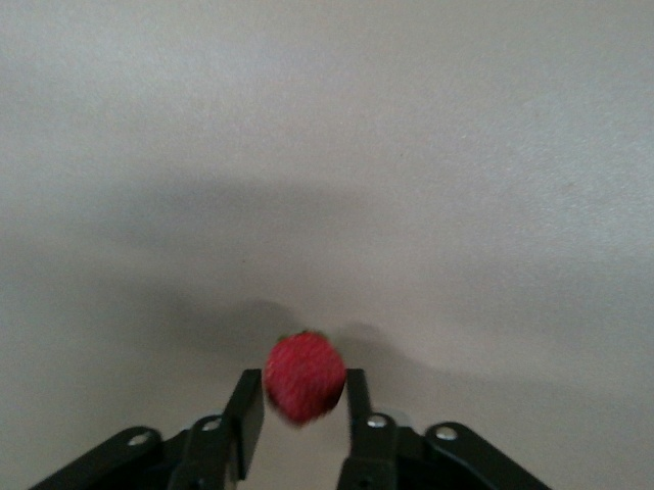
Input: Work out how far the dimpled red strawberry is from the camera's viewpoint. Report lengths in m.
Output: approximately 0.143m
